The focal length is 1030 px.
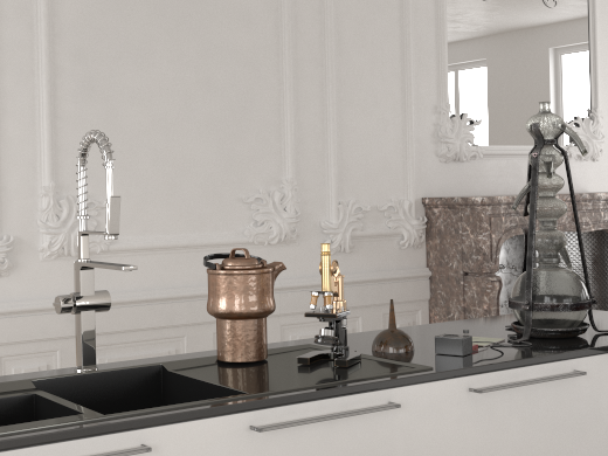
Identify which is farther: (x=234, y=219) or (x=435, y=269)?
(x=435, y=269)

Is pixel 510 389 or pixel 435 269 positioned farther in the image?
pixel 435 269

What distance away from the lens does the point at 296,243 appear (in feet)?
18.9

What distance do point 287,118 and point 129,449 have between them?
3.93 m

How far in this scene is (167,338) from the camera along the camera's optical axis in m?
5.30

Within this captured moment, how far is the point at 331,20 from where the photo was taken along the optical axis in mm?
5857

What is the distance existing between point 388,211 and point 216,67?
1.41m

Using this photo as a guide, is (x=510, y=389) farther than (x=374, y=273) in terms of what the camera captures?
No

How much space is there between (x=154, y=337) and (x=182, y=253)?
456mm

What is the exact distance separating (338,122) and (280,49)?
1.84 feet

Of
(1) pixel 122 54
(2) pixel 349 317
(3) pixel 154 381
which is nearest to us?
(3) pixel 154 381

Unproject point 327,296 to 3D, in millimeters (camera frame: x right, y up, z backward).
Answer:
(56, -163, -2498)

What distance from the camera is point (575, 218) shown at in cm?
295

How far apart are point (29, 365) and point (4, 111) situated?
121cm

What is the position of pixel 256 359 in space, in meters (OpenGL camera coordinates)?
(-0.12, -0.33, -2.58)

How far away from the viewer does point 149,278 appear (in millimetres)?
5235

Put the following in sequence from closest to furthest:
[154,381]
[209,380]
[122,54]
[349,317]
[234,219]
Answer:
[209,380], [154,381], [122,54], [234,219], [349,317]

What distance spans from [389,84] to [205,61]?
127cm

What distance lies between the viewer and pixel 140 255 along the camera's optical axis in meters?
5.21

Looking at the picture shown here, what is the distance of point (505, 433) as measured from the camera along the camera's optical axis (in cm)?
253

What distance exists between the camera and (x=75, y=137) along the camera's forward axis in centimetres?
498

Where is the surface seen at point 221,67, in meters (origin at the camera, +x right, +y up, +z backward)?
(-0.44, 0.86, -5.47)

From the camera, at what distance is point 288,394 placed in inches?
85.3
